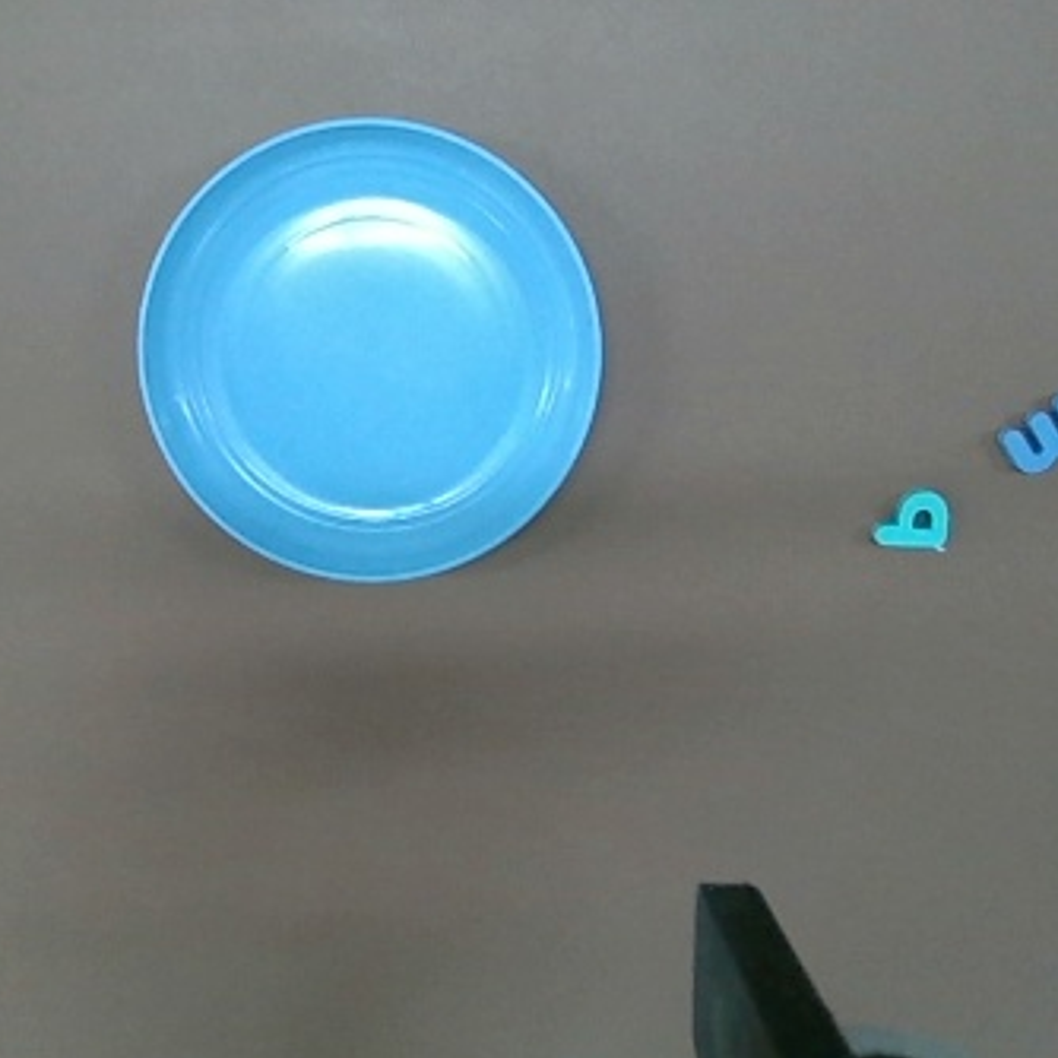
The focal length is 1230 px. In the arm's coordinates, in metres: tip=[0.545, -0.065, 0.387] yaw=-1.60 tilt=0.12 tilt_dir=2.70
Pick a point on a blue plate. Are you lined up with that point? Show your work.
Blue plate: pixel (365, 324)
Going straight down, the gripper lands at: (432, 420)
Offset right in the picture ≈ -0.029 m
Offset up in the picture ≈ 0.042 m
Picture right, in the arm's axes = (cos(yaw), sin(yaw)) = (cos(-1.60), sin(-1.60)) = (-0.029, -1.000)
Picture up, in the arm's axes = (-sin(yaw), cos(yaw)) = (1.000, -0.029)
Move = offset right × picture right + offset up × picture up = -0.029 × (-0.029, -1.000) + 0.042 × (1.000, -0.029) = (0.043, 0.028) m
New position = tip + move = (0.545, -0.065) + (0.043, 0.028) = (0.588, -0.037) m
Length of the move = √(0.043² + 0.028²) = 0.051 m
Lined up (within 0.02 m)? 0.051 ≥ 0.02, so no
